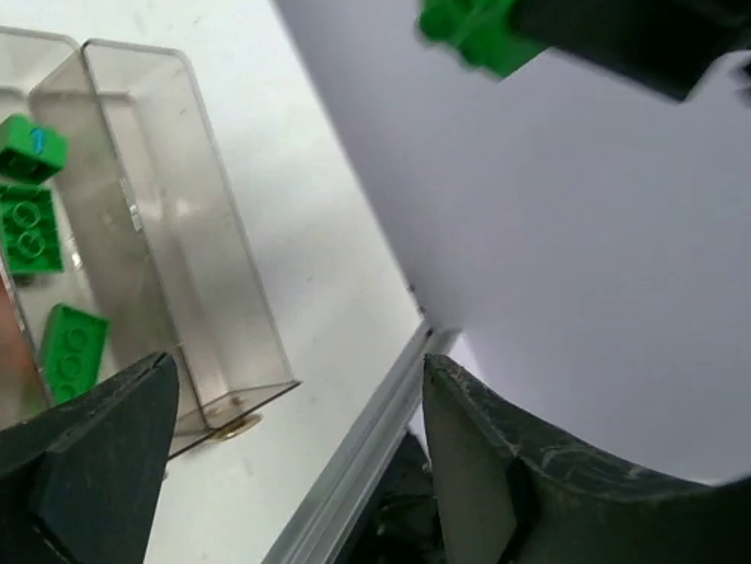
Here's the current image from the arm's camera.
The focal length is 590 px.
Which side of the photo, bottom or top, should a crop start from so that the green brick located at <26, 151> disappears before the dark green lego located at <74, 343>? Top.
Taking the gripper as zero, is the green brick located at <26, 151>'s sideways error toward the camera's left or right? Left.
